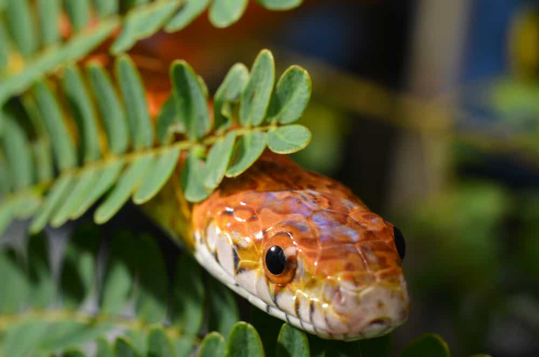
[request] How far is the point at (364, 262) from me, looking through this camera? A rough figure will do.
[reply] 98 mm
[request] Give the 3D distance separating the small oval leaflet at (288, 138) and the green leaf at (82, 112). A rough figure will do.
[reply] 40 mm
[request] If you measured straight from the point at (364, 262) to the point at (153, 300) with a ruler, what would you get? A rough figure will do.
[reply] 33 mm
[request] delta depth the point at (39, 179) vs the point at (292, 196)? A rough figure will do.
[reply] 26 mm
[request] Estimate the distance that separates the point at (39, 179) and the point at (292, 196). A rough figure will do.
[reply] 45 mm
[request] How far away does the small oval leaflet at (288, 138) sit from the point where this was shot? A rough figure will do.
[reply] 104 mm
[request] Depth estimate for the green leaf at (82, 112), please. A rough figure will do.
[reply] 130 mm
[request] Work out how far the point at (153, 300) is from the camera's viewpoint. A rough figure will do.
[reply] 118 mm
